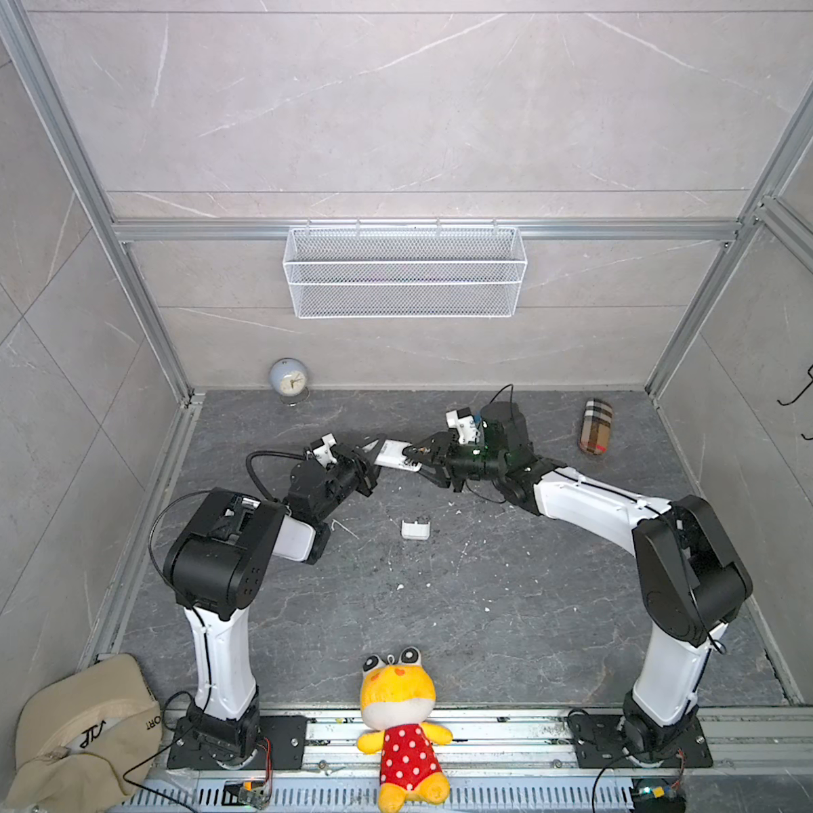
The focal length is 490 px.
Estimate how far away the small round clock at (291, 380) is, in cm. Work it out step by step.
Edge pixels: (277, 359), (305, 402)
Real size ≈ 12.0 cm
Apparent size = √((305 − 277)² + (402 − 359)²) = 51 px
Distance from the camera = focal length × real size / apparent size = 490 × 12.0 / 51 = 115.3 cm
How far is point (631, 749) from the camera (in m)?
0.720
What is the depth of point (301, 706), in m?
0.798
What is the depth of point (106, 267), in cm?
95.9
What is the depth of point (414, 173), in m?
0.867
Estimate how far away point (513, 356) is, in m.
1.194
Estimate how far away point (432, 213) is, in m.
0.928
